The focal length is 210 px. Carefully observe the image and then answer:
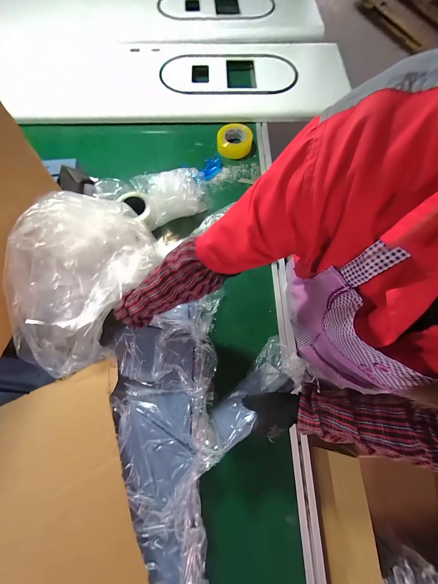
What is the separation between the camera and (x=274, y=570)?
565 mm

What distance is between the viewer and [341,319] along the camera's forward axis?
274mm

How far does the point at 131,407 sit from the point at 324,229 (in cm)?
53.0

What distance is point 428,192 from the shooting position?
154 mm

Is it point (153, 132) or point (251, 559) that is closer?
point (251, 559)

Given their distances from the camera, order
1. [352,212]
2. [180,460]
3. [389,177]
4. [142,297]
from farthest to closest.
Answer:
[180,460], [142,297], [352,212], [389,177]

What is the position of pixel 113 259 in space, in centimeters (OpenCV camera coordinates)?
(-25.5, -7.9, 51.1)

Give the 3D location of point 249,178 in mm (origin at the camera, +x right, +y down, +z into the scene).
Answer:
(111, -416, 784)

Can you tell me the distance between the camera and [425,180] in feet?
0.495

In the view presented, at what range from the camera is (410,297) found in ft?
0.569

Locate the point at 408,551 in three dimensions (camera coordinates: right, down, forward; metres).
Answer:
(0.432, 0.593, 0.492)

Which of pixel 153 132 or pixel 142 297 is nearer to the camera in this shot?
pixel 142 297

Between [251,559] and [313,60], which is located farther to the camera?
[313,60]

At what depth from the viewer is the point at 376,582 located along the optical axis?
20.97 inches

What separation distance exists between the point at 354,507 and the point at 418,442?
0.554 metres

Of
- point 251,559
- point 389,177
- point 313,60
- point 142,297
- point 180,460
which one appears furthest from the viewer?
point 313,60

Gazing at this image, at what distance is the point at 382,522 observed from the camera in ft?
1.923

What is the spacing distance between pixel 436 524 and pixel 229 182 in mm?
1162

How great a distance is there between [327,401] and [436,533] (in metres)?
0.602

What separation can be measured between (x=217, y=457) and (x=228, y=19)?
5.834ft

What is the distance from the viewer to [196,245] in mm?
339

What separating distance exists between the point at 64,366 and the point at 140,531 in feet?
1.263

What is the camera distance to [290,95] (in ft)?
3.083
